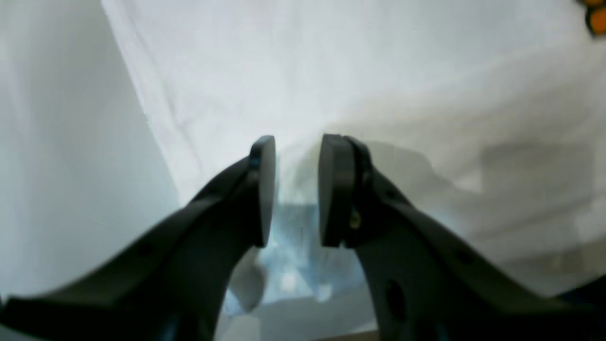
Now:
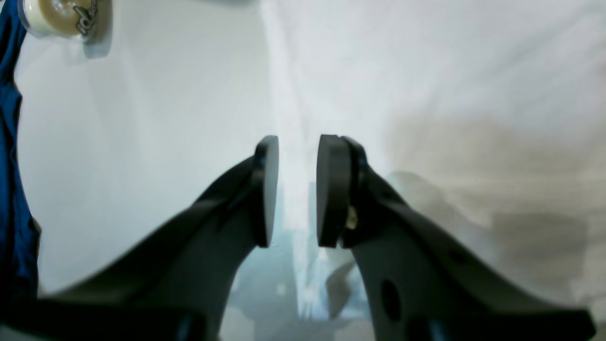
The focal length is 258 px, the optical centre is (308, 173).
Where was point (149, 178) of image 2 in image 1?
[32, 160]
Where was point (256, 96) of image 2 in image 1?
[107, 22]
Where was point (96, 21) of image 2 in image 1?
out of view
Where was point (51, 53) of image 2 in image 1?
out of view
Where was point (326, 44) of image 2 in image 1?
out of view
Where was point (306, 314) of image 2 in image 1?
hidden
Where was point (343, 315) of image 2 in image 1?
[264, 253]
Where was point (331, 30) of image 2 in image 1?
out of view
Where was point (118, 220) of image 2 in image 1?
[20, 217]
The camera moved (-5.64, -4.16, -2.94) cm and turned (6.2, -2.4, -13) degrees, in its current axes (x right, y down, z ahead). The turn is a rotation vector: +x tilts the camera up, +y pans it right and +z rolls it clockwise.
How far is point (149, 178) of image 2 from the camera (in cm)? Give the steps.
Match in image 1: (32, 160)
Lens distortion: too large to triangulate
Estimated depth: about 24.4 cm
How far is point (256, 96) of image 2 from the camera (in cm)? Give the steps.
Match in image 1: (107, 22)
Lens distortion: small
Corrected for the turn = (107, 22) rotated by (-6.2, 2.4, 13) degrees = (167, 25)
Parallax in x = 167 - 256 = -89 px
Pixels from centre = 167 - 308 = -141 px
Depth = (focal length * move right - pixels from centre * move ahead) / parallax = (258 * (-5.64) - (-141) * (-2.94)) / (-89) = (-1455.12 - 414.54) / (-89) = -1869.66 / (-89) = 21.0 cm
